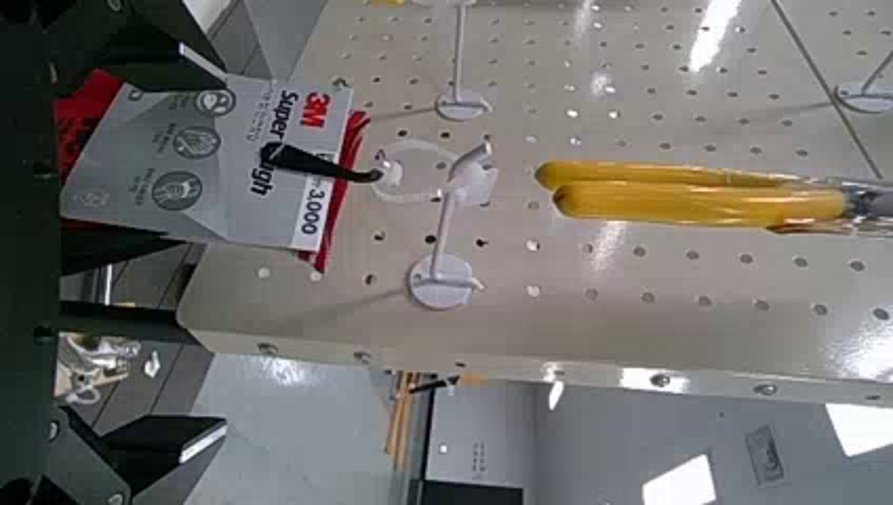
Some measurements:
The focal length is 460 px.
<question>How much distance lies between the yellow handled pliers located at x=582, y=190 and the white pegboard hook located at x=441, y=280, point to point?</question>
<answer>A straight line from the yellow handled pliers located at x=582, y=190 to the white pegboard hook located at x=441, y=280 would be 11.0 centimetres long.</answer>
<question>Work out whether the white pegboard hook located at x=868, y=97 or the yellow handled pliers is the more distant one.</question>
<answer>Comparing the yellow handled pliers and the white pegboard hook located at x=868, y=97, the more distant object is the white pegboard hook.</answer>
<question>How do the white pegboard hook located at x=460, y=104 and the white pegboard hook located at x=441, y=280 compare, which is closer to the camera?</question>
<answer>Comparing the white pegboard hook located at x=460, y=104 and the white pegboard hook located at x=441, y=280, the smaller distance from the camera belongs to the white pegboard hook located at x=441, y=280.</answer>
